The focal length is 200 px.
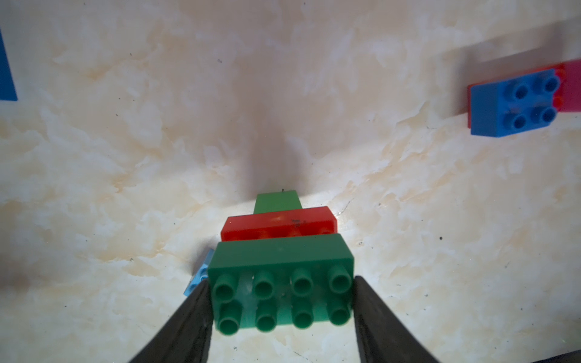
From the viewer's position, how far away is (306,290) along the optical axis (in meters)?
0.081

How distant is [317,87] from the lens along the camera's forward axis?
150 millimetres

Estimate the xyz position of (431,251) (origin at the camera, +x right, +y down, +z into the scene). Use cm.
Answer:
(13.7, 6.5, 18.9)

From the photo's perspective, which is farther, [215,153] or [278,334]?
[278,334]

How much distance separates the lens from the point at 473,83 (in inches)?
6.17

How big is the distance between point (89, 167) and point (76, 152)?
13 mm

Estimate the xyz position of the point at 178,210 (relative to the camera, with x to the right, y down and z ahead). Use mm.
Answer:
(-85, 26, 164)

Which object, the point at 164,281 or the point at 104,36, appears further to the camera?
the point at 164,281

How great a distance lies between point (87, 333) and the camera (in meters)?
0.185

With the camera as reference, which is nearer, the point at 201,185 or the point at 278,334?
the point at 201,185

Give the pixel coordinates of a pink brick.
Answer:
(572, 90)

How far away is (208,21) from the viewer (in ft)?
0.448

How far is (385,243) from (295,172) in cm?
10.4

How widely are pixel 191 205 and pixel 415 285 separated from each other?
0.218 metres

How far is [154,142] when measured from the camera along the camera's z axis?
0.152 meters

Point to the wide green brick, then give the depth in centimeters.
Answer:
(279, 261), 8.4 centimeters

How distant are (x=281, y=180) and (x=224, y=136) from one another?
5.3cm

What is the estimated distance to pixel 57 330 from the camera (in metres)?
0.183

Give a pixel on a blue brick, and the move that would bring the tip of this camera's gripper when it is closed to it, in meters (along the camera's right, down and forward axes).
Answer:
[516,102], offset (0.139, -0.092, 0.027)

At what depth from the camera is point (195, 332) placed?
0.074m
